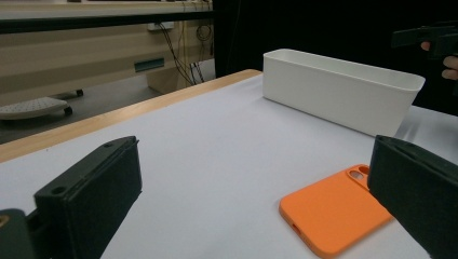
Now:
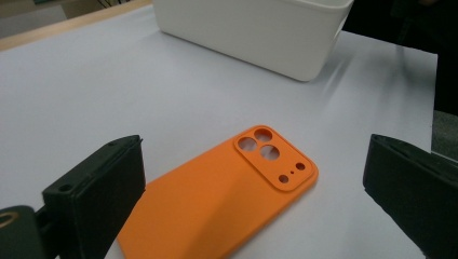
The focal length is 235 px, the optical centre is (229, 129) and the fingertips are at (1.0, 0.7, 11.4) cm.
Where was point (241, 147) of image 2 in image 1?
[353, 176]
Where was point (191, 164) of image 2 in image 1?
[322, 183]
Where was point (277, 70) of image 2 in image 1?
[360, 130]
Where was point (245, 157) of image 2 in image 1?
[359, 182]
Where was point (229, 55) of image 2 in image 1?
[321, 117]
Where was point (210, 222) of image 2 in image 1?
[344, 218]
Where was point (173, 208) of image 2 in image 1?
[318, 207]
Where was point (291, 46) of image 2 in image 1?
[374, 113]
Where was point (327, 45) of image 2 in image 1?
[403, 114]
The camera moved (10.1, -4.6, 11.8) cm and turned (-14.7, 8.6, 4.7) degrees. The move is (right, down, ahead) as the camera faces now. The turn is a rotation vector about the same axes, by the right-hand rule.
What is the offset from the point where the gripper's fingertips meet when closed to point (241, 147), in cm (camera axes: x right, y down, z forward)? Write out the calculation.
Match in image 1: (353, 176)
Lens distortion: small
Corrected for the turn = (353, 176) rotated by (14.7, -8.6, -4.7) degrees = (310, 106)
Shift in x = 310 - 241 = 69 px
Pixels from centre = 310 - 229 = 81 px
Depth = (focal length * move right - pixels from centre * move ahead) / shift = (235 * 10.1 - 81 * 11.8) / 69 = (2373.5 - 955.8) / 69 = 1417.7 / 69 = 20.5 cm
Right of the camera = (x - centre x) * depth / focal length = (241 - 229) * 20.5 / 235 = 1.0 cm
Down from the camera = (y - centre y) * depth / focal length = (147 - 129) * 20.5 / 235 = 1.6 cm
Offset = (right, down, depth) - fingertips = (1.0, 1.6, 20.5) - (1.0, 0.7, 11.4) = (0.0, 0.9, 9.1) cm
If I closed now, would that point be between the fingertips? no
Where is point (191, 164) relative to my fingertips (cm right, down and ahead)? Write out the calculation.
Match in image 1: (322, 183)
Lens distortion: small
Corrected for the turn = (322, 183) rotated by (14.7, -8.6, -4.7) degrees = (283, 115)
Shift in x = 283 - 191 = 92 px
Pixels from centre = 283 - 229 = 54 px
Depth = (focal length * move right - pixels from centre * move ahead) / shift = (235 * 10.1 - 54 * 11.8) / 92 = (2373.5 - 637.2) / 92 = 1736.3 / 92 = 18.9 cm
Right of the camera = (x - centre x) * depth / focal length = (191 - 229) * 18.9 / 235 = -3.1 cm
Down from the camera = (y - centre y) * depth / focal length = (164 - 129) * 18.9 / 235 = 2.8 cm
Offset = (right, down, depth) - fingertips = (-3.1, 2.8, 18.9) - (1.0, 0.7, 11.4) = (-4.1, 2.1, 7.5) cm
If I closed now, would that point be between the fingertips? no
